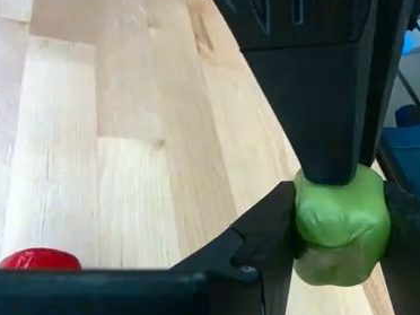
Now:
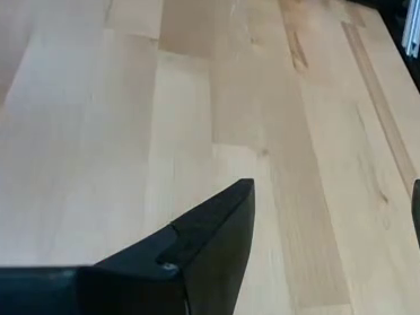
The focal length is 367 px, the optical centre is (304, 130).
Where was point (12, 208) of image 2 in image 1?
out of view
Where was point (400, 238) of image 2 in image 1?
hidden
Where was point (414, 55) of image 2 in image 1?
hidden
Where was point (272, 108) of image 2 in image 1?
[171, 96]
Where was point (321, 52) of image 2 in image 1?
[229, 35]
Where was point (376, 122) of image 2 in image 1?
hidden
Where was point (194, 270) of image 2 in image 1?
on the gripper
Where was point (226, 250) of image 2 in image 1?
on the gripper
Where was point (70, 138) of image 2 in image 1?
out of view
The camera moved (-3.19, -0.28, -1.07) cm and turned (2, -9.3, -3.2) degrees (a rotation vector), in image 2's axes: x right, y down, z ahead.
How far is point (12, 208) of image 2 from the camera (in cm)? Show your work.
Match in image 1: out of view, so can't triangulate
Depth by eye ≈ 20.7 cm
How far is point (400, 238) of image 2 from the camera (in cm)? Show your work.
Match in image 1: hidden, so can't triangulate
Depth by eye ≈ 31.4 cm
